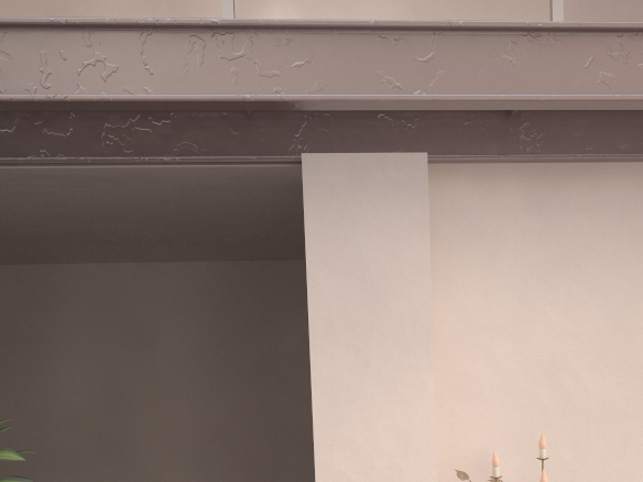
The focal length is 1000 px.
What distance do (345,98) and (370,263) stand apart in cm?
66

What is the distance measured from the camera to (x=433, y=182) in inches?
137

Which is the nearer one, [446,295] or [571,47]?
[571,47]

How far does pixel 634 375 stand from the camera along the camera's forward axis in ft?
11.1

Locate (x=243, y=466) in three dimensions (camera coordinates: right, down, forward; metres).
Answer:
(-0.46, 1.28, 5.72)

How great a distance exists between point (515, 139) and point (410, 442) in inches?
43.2

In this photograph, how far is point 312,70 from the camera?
281cm

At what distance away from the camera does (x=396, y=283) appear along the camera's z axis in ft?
10.7

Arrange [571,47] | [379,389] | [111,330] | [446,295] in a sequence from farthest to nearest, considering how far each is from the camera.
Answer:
[111,330], [446,295], [379,389], [571,47]

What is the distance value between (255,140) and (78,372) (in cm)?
279

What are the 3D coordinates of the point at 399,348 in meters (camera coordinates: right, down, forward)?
(0.25, 0.34, 3.23)

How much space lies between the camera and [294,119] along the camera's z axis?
11.5 feet

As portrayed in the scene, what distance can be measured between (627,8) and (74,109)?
3541 millimetres

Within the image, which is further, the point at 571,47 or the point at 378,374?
the point at 378,374

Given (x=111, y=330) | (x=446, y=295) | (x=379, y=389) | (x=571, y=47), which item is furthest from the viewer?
(x=111, y=330)

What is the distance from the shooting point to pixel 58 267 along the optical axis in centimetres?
589

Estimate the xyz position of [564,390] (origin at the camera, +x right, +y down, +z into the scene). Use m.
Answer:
(0.84, 0.50, 3.38)

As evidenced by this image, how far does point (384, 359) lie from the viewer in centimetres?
322

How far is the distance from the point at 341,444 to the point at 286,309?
2681 millimetres

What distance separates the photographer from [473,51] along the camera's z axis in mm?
2819

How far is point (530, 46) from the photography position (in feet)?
9.25

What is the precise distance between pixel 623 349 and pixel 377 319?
2.93 feet

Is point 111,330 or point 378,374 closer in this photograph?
point 378,374
